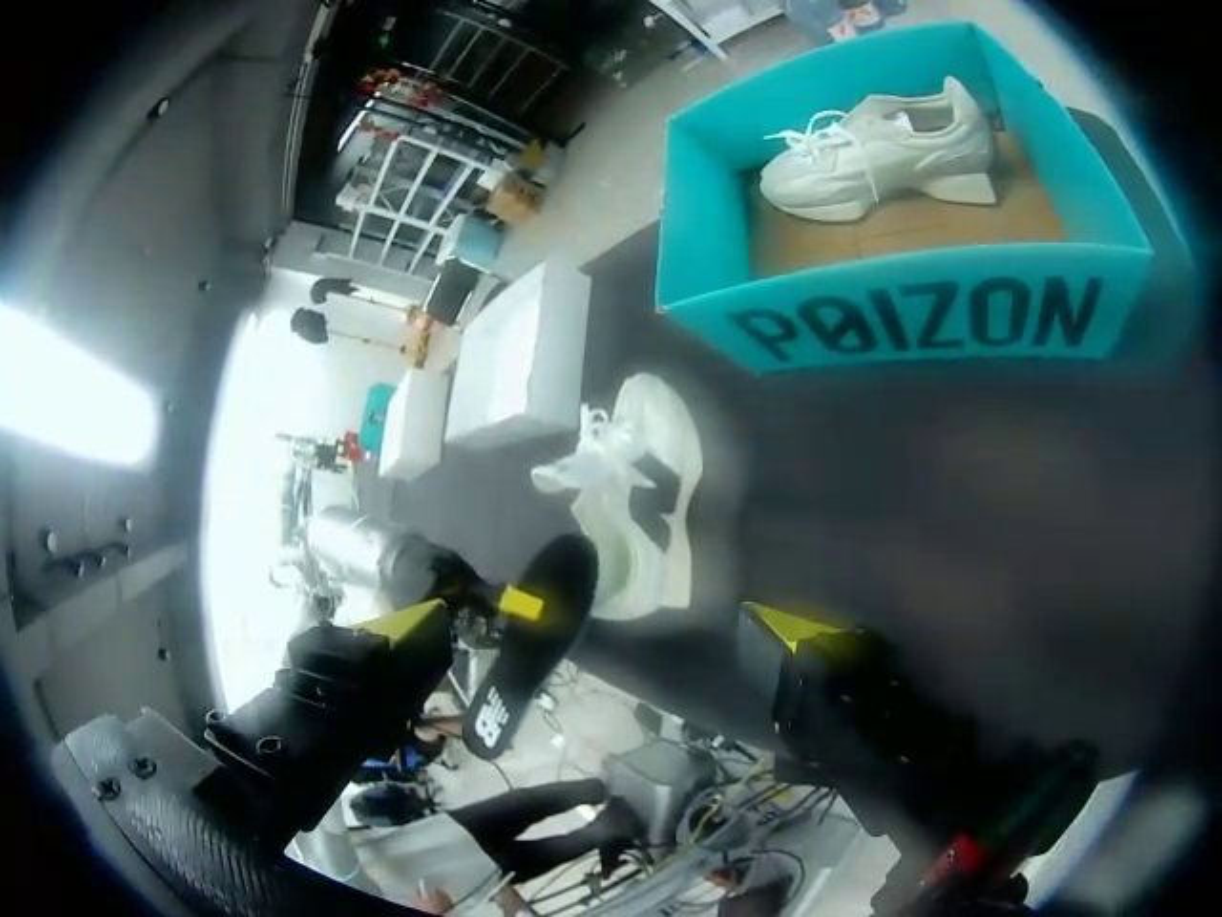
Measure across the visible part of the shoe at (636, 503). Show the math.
Physical span ≈ 24.8 cm
Edge pixels: (594, 411), (683, 605)
Apparent span = √((683 - 594)² + (605 - 411)²) = 213 px
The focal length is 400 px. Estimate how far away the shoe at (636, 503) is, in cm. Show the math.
Distance = focal length · physical span / apparent span = 400 · 24.8 / 213 = 46.6 cm
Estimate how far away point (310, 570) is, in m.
1.350
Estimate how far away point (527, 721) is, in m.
1.959
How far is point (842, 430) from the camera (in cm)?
32.5
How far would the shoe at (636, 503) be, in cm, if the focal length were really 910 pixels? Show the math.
Distance = focal length · physical span / apparent span = 910 · 24.8 / 213 = 106.0 cm
